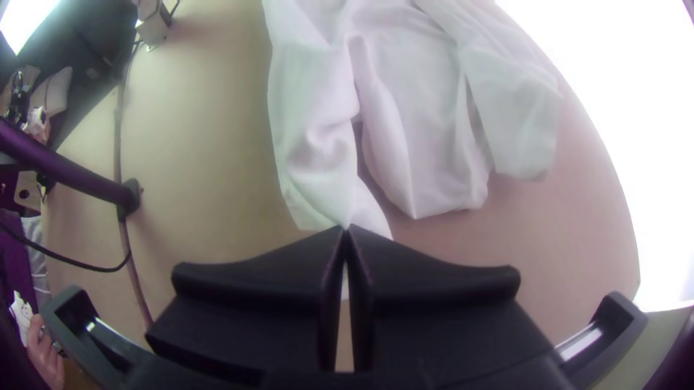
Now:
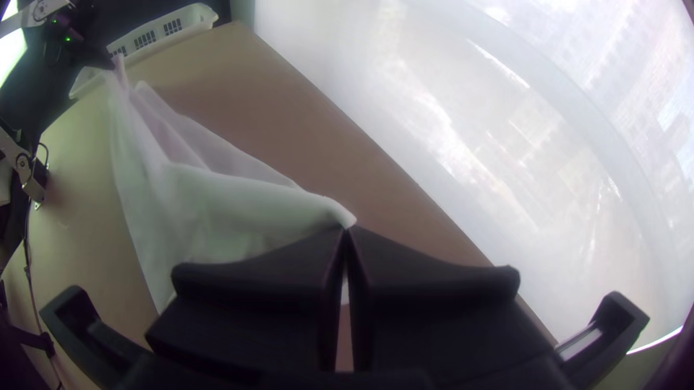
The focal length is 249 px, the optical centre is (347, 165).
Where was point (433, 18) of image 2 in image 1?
out of view
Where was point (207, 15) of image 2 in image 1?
out of view
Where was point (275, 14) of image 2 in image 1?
out of view
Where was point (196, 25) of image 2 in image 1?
out of view
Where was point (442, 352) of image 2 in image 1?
on the gripper
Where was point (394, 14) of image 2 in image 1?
out of view
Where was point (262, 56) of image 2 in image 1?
out of view
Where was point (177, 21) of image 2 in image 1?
out of view
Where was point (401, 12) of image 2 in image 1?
out of view
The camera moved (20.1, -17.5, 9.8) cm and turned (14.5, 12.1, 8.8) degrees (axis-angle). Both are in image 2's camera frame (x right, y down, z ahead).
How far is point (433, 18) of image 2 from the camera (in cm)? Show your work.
In image 1: out of view, so can't triangulate
Estimated depth: about 41.7 cm
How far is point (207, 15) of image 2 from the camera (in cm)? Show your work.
In image 1: out of view, so can't triangulate
Estimated depth: about 63.5 cm
